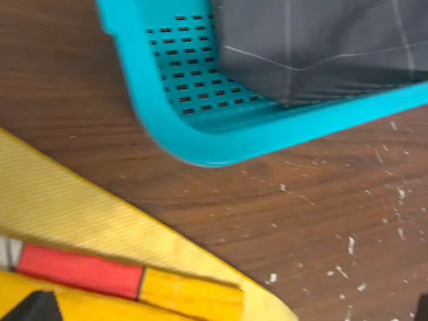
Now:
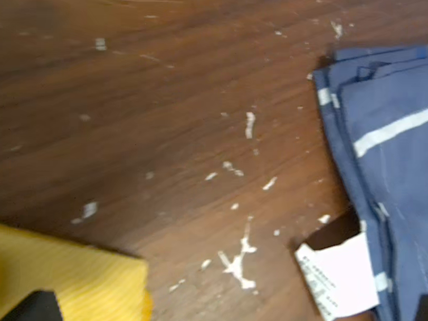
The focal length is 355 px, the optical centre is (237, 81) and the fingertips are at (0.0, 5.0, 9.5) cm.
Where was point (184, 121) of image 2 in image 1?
[317, 236]
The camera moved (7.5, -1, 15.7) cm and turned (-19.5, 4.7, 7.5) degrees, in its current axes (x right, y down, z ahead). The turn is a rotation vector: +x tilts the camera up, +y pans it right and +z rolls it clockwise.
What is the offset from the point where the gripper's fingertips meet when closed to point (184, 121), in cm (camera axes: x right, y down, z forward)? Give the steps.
In image 1: (317, 236)
Lens distortion: small
With the camera's turn undone = (317, 236) rotated by (19.5, -4.7, -7.5) degrees = (292, 97)
Shift in x = 292 - 184 = 108 px
Pixels from centre = 292 - 237 = 55 px
Depth = (focal length * move right - pixels from centre * move ahead) / shift = (355 * 7.5 - 55 * 15.7) / 108 = (2662.5 - 863.5) / 108 = 1799 / 108 = 16.7 cm
Right of the camera = (x - centre x) * depth / focal length = (184 - 237) * 16.7 / 355 = -2.5 cm
Down from the camera = (y - centre y) * depth / focal length = (121 - 81) * 16.7 / 355 = 1.9 cm
Offset = (right, down, depth) - fingertips = (-2.5, 1.9, 16.7) - (0.0, 5.0, 9.5) = (-2.5, -3.1, 7.2) cm
Between the fingers? no
